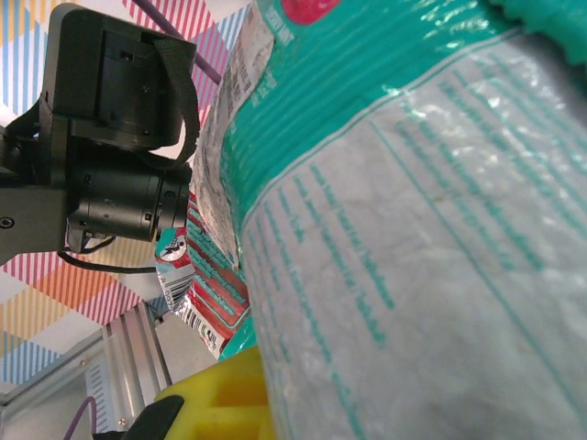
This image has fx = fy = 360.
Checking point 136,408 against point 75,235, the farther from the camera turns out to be point 136,408.
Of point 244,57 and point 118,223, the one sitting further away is point 118,223.
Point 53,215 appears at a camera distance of 17.7 cm.
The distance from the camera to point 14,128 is 19.9 cm.
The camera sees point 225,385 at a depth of 7.0 cm.
